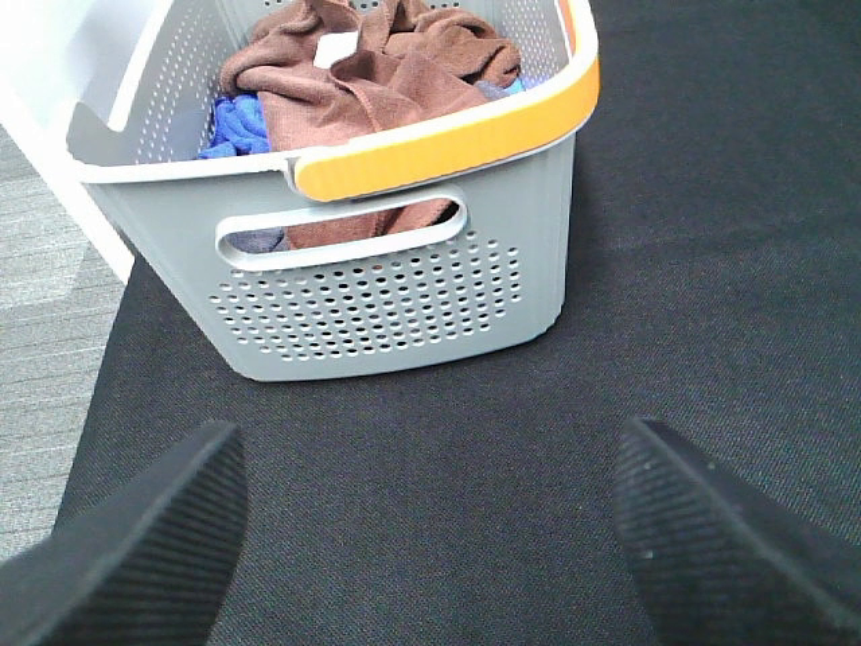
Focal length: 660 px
How far are the tips of the gripper jaws from the blue cloth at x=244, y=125 (millimeters)?
429 millimeters
Move the end effector until it points at the reddish-brown towel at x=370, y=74 — how far in each direction, sideways and vertical (millimeters)?
left by 38 millimeters / up by 48 millimeters
From the jaws, how far left or right is the grey perforated basket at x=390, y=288 (millimeters)?
left by 17 millimeters
On which side, left or right, of the fingers is the small white tag?
left
How far forward is the grey perforated basket, measured from the fingertips along where the gripper points (millimeters)?
233 millimeters
